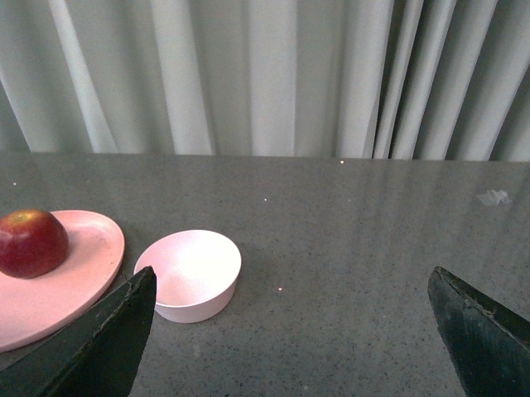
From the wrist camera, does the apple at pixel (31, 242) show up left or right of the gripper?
Left.
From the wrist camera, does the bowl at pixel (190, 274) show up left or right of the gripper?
Left.
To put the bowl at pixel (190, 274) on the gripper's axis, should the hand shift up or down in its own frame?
Down.
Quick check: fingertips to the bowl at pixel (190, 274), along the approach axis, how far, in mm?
~243 mm.
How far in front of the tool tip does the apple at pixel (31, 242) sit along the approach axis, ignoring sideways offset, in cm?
~24.2 cm.
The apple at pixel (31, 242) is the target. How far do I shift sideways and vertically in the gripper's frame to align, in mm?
Left by 293 mm, down by 172 mm.
